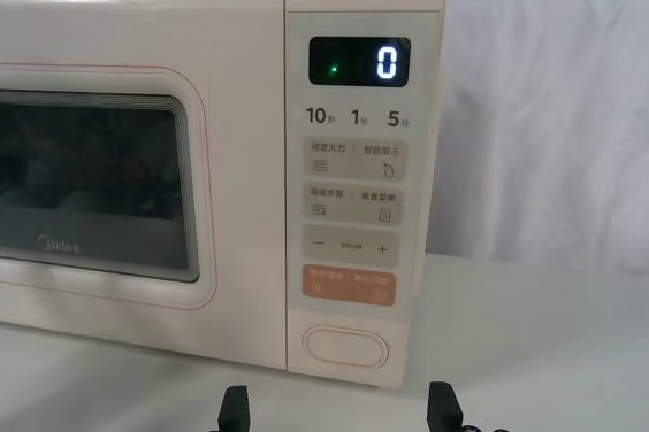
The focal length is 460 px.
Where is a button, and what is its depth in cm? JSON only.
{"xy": [342, 344], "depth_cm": 30.1}
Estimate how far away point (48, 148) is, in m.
0.303
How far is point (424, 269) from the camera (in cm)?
51.2
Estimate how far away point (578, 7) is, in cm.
51.2
